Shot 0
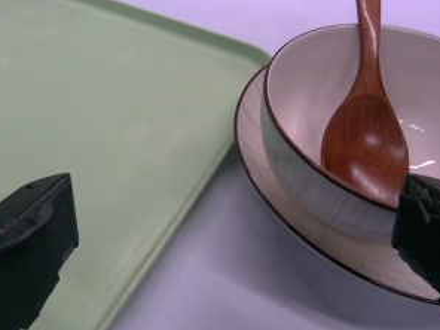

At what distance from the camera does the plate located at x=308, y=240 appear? Estimated at 14 centimetres.
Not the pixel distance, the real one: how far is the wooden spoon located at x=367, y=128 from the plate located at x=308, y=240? 6 centimetres or so.
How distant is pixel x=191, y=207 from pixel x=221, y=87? approx 11 centimetres
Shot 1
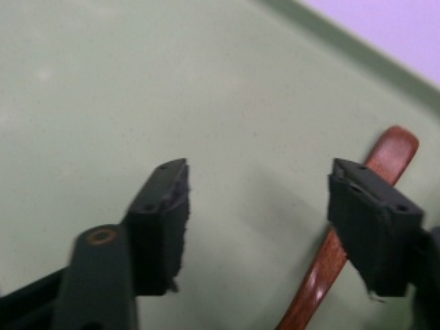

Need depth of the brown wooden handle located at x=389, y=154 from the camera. It's about 13 centimetres away.
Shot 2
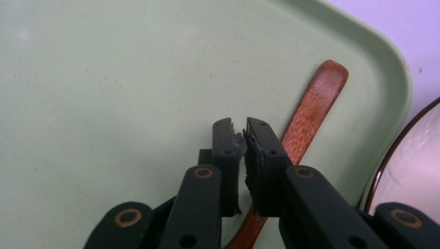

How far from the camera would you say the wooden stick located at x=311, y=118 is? 12 centimetres.
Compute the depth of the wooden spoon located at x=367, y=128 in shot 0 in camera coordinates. It's about 16 centimetres away.
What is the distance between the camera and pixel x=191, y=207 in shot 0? Depth: 18 centimetres.
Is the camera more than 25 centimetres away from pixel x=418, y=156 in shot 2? nope
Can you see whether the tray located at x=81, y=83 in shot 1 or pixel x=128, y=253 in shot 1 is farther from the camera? The tray located at x=81, y=83 in shot 1 is more distant.
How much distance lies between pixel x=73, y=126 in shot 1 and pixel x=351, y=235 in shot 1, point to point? My estimate is 14 centimetres.
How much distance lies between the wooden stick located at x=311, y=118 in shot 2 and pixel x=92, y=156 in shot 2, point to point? It comes to 12 centimetres.
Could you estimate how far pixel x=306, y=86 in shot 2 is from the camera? 13 centimetres.
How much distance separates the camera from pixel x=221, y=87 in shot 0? Around 24 centimetres.
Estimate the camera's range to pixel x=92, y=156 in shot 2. I'd say 12 centimetres.
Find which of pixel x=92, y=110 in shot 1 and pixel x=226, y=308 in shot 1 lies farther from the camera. Pixel x=92, y=110 in shot 1 is the farther one.
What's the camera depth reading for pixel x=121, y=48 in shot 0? Maybe 27 centimetres.
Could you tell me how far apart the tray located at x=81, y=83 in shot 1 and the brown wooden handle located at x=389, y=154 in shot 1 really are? About 16 centimetres.
